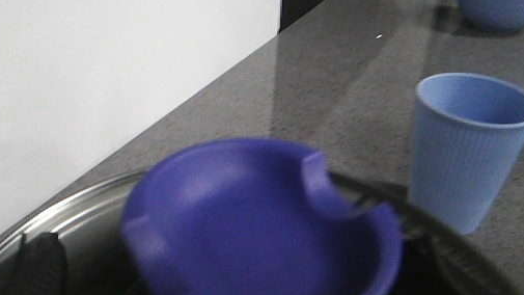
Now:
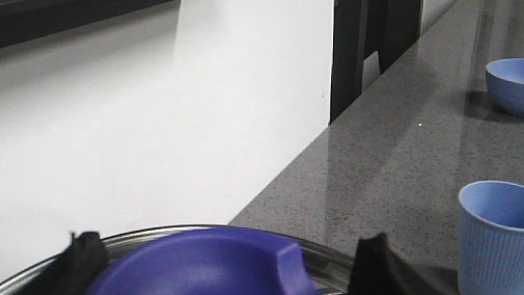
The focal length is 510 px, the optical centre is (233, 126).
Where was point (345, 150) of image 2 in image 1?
[292, 59]
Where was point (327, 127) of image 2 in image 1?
[275, 35]
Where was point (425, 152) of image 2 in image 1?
[383, 63]
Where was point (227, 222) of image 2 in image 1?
[143, 130]
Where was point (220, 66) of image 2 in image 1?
out of view
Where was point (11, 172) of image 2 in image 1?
out of view
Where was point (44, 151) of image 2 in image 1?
out of view
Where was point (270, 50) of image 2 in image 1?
out of view
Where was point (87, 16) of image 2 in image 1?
out of view
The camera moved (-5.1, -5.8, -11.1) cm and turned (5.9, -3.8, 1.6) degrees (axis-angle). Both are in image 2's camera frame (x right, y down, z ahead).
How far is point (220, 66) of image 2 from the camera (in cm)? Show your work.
In image 1: out of view, so can't triangulate
Estimated depth ~ 53.4 cm
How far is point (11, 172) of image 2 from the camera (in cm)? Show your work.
In image 1: out of view, so can't triangulate
Estimated depth ~ 33.8 cm
